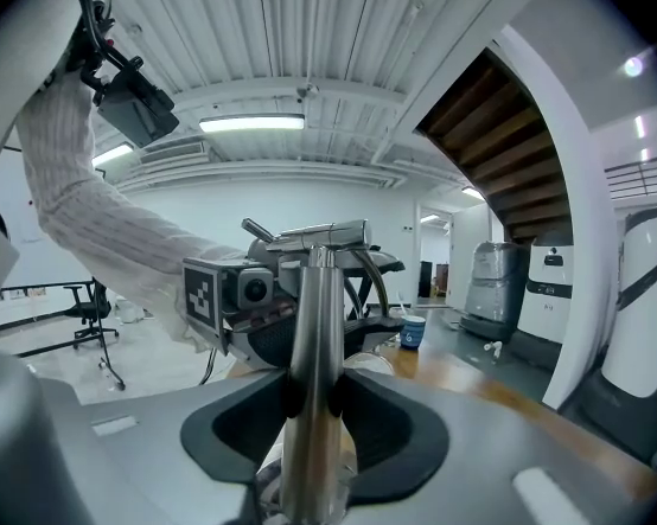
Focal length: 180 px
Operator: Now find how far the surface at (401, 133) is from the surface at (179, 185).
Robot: 3.40 metres
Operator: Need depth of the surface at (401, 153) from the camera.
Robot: 2.27 metres
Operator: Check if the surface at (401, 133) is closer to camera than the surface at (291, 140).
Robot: Yes
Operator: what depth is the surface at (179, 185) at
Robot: 2.37 metres
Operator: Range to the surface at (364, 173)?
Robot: 2.55 metres
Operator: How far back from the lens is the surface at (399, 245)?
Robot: 2.96 metres
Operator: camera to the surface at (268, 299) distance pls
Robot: 0.12 metres
